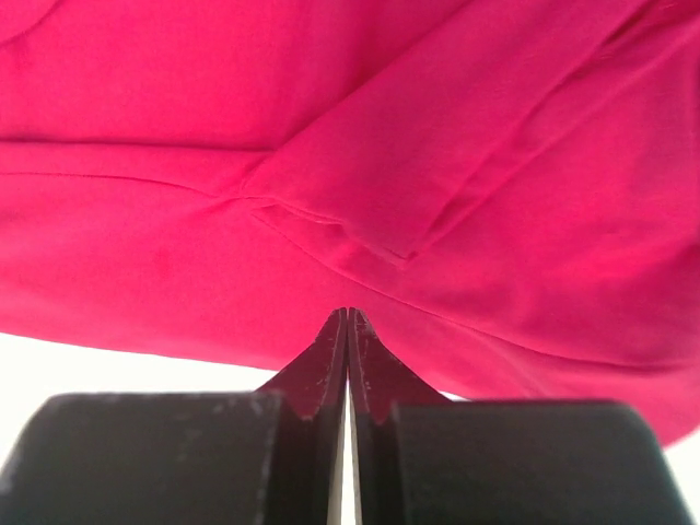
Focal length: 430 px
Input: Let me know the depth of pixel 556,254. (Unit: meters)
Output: 0.168 meters.
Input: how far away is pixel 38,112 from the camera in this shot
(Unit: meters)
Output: Approximately 0.194 meters.
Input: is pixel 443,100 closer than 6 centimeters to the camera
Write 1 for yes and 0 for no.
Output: 0
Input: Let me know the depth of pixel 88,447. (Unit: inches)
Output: 1.2 inches or so.
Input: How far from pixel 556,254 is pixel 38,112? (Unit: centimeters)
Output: Around 23.5 centimeters.
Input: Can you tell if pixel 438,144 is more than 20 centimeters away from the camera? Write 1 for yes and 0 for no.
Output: 0
